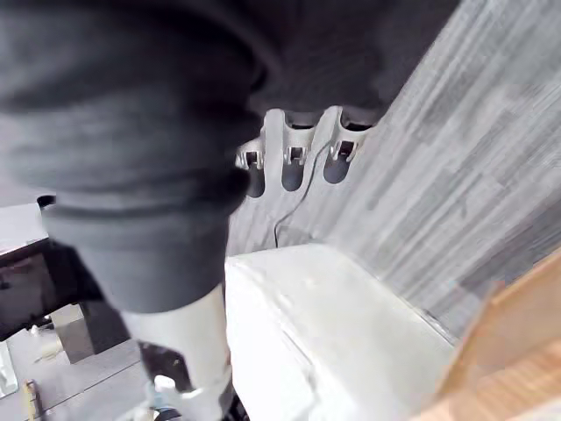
Prompt: Find the real distance, not the image one, between the spot at column 308, row 84 and the spot at column 539, row 86.
Response: About 0.663 meters

Prompt: Are the camera and the spot at column 472, row 285 separated by more than 0.5 meters? Return a boolean.
Response: True

Prompt: Find the distance between the spot at column 223, row 245 and the camera.
Response: About 0.066 meters

Prompt: Please determine how far apart the spot at column 460, row 38 and the spot at column 208, row 302 are.
Response: About 0.738 meters

